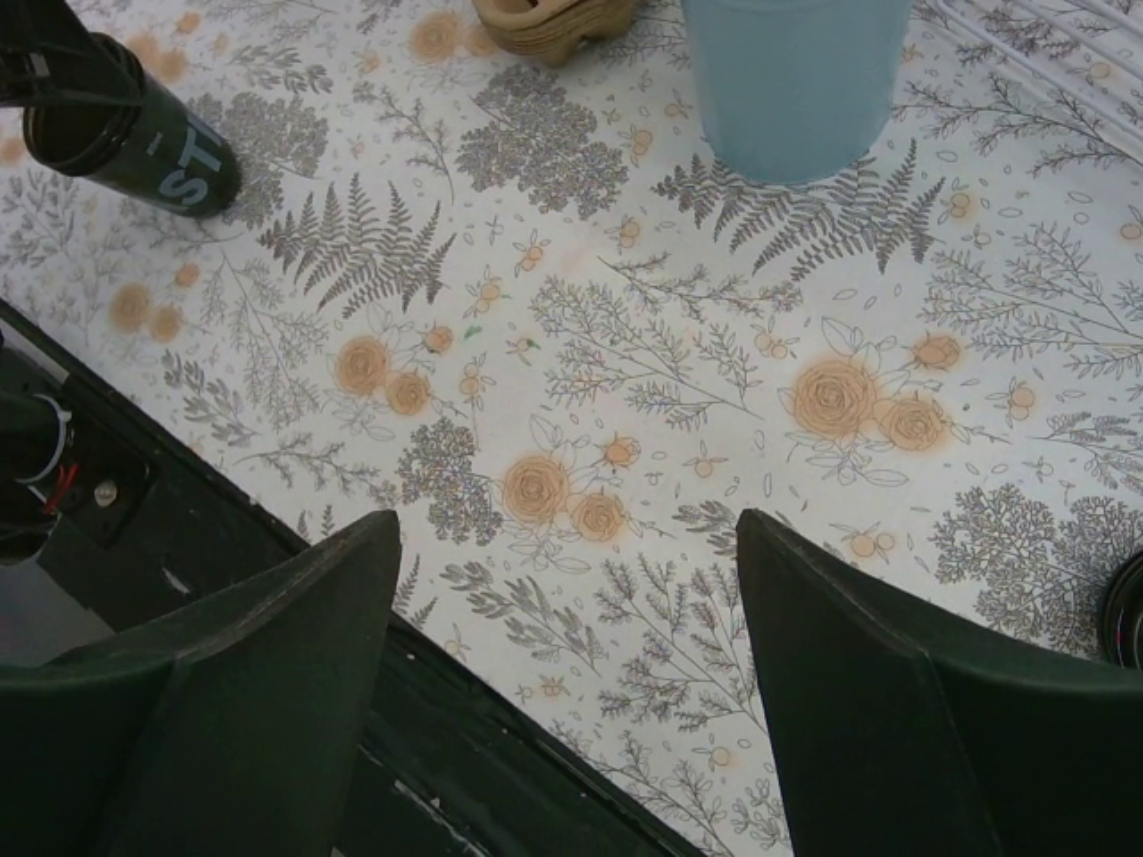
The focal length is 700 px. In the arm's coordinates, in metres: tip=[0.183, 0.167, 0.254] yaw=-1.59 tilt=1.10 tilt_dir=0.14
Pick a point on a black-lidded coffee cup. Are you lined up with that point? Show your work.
Black-lidded coffee cup: at (152, 150)
Spot straight below the gripper: (704, 560)
Gap right in the picture ≈ -0.320 m
Gap up in the picture ≈ 0.250 m
Picture right, in the arm's axes = (cos(yaw), sin(yaw)) = (cos(-1.59), sin(-1.59)) = (-0.019, -1.000)
Picture up, in the arm's axes = (-sin(yaw), cos(yaw)) = (1.000, -0.019)
Move = gap right * picture right + gap up * picture up = -0.320 * (-0.019, -1.000) + 0.250 * (1.000, -0.019) = (0.256, 0.315) m
Goal = tip + move = (0.183, 0.167) + (0.256, 0.315) = (0.439, 0.482) m
Length of the move = sqrt(0.256^2 + 0.315^2) = 0.406 m
Lined up (within 0.02 m)? 0.406 >= 0.02, so no
